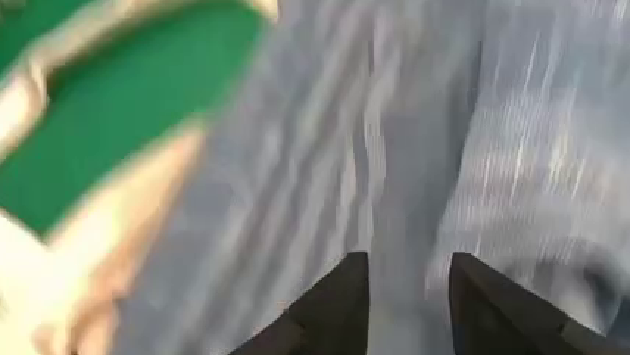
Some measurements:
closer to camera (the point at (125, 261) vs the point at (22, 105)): the point at (125, 261)
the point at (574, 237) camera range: 148 millimeters
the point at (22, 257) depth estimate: 224 millimeters
